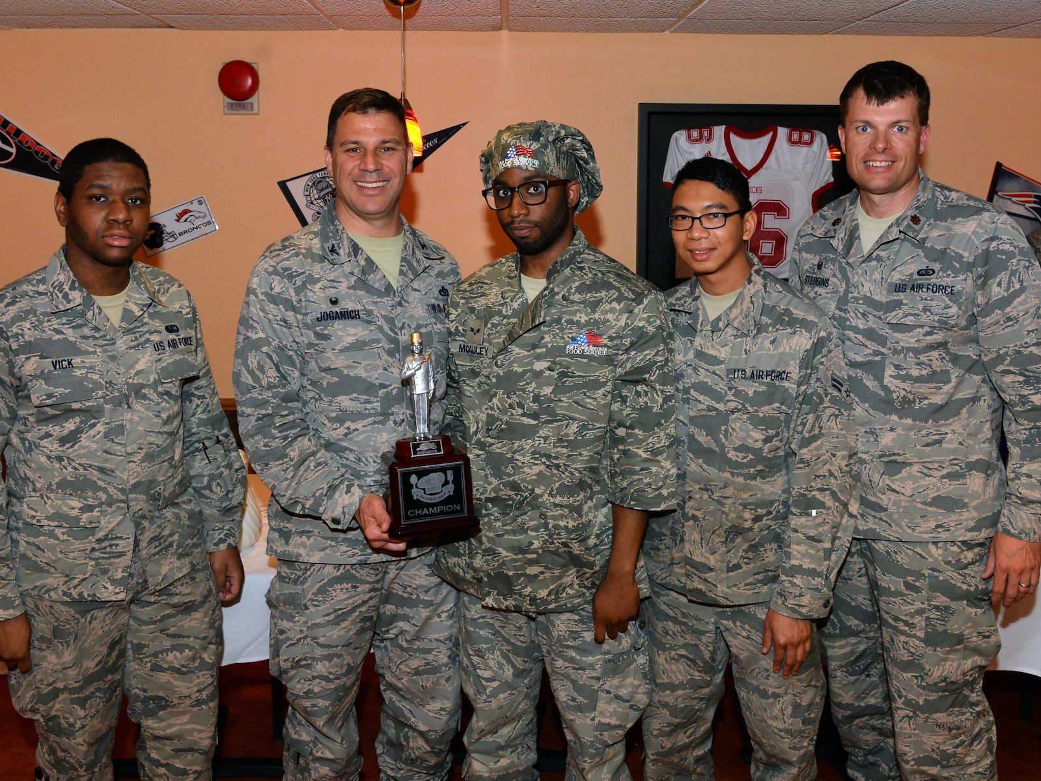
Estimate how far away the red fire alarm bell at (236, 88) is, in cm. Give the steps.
Edge pixels: (238, 60), (238, 114)
Real span ≈ 27.3 cm
Span in pixels = 114 − 60 = 54 px
Focal length ≈ 830 px
Distance = focal length × real span / span in pixels = 830 × 27.3 / 54 = 419.6 cm
